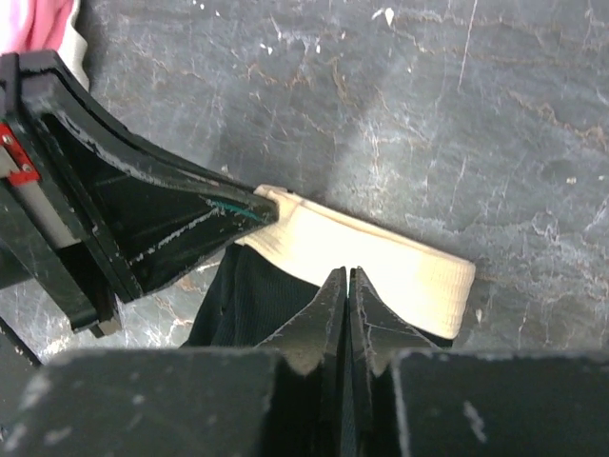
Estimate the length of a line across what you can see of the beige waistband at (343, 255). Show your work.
Actual size ≈ 11.1 cm
Endpoints: (269, 226), (465, 303)
Size in pixels = √((465 - 269)² + (303 - 226)²) = 211 px
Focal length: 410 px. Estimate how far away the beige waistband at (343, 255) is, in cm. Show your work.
Distance from the camera = focal length × actual size / size in pixels = 410 × 11.1 / 211 = 21.6 cm
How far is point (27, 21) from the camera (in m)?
0.263
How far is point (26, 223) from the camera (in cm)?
13.3
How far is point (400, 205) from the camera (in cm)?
21.2
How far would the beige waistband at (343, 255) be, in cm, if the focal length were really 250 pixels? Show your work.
Distance from the camera = focal length × actual size / size in pixels = 250 × 11.1 / 211 = 13.2 cm
